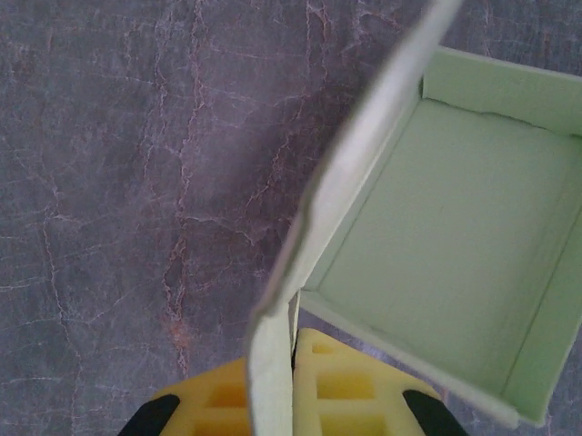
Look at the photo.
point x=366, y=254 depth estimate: 8.0 in
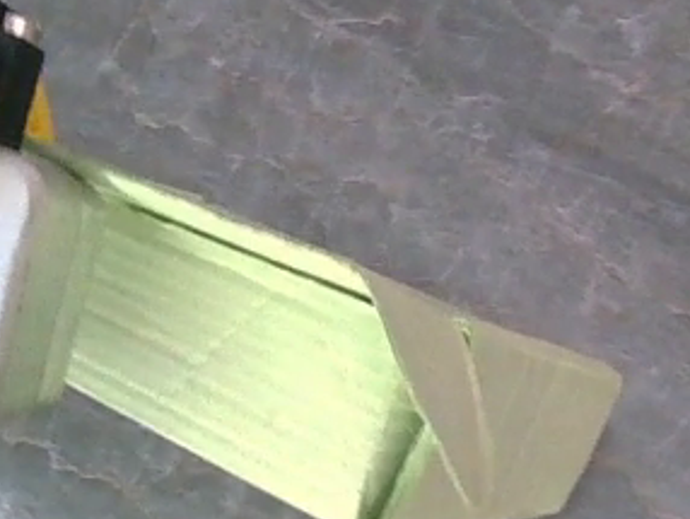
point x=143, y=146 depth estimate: 13.5 in
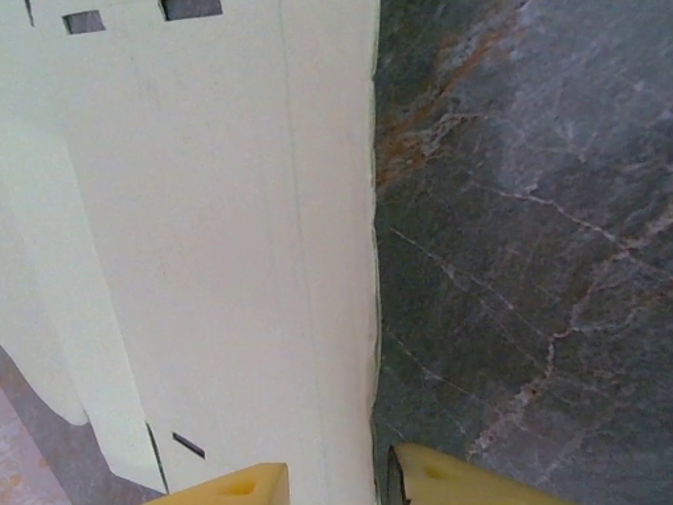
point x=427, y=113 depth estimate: 3.5 in
